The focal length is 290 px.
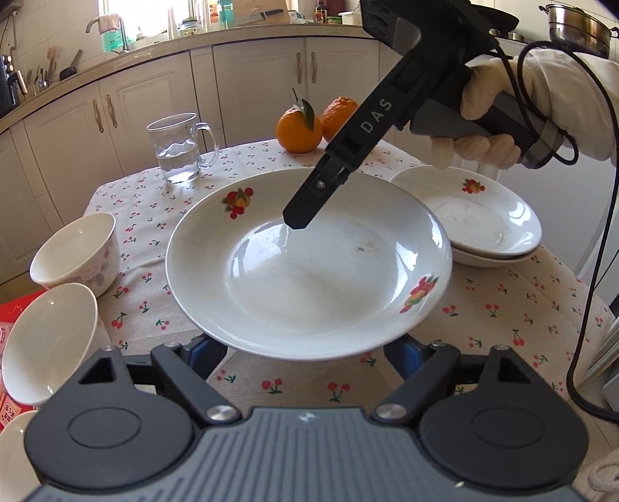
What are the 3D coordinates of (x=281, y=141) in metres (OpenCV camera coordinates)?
(-0.047, -0.187, 0.470)

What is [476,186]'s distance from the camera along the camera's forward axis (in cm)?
33.2

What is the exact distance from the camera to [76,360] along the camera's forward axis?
177 mm

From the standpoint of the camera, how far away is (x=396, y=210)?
20.8cm

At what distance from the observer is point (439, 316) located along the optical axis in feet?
0.698

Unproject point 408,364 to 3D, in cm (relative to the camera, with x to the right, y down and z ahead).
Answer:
(4.1, 4.6, 10.7)

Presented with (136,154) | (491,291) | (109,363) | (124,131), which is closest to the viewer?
(109,363)

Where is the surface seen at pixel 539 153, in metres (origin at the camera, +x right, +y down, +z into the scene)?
(0.171, -0.074, 0.155)

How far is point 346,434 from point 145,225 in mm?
360

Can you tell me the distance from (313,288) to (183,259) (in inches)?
3.24

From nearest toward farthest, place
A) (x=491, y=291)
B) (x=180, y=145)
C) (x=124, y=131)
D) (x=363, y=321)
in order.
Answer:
1. (x=363, y=321)
2. (x=491, y=291)
3. (x=180, y=145)
4. (x=124, y=131)

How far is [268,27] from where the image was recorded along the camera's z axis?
2.814 ft

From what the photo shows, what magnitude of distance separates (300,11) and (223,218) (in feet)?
5.507

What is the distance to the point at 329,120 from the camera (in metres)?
0.467

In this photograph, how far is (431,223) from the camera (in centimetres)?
17.7

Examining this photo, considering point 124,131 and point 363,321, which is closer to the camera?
point 363,321

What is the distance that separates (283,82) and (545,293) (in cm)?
118.5

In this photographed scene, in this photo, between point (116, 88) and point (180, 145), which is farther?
point (116, 88)

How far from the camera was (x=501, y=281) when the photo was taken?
23.7 cm

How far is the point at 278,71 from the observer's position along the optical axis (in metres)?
1.026

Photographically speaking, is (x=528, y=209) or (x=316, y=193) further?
(x=528, y=209)

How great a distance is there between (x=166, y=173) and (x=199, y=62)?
79.2 centimetres

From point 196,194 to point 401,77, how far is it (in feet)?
1.079
